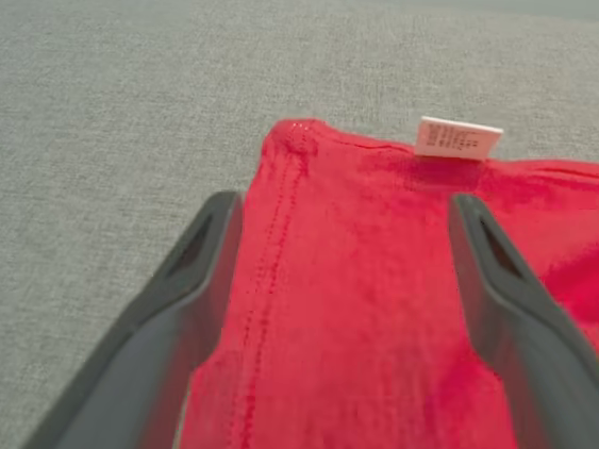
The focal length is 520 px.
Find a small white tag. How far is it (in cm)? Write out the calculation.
Pixel: (459, 137)
Opposite edges: (416, 134), (494, 148)
Apparent span = √((494 − 416)² + (148 − 134)²) = 79 px
True span ≈ 2.9 cm
Depth = focal length × true span ÷ apparent span = 520 × 2.9 ÷ 79 = 19.1 cm
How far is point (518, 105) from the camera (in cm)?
23.8
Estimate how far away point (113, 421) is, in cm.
6.2
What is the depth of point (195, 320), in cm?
7.8
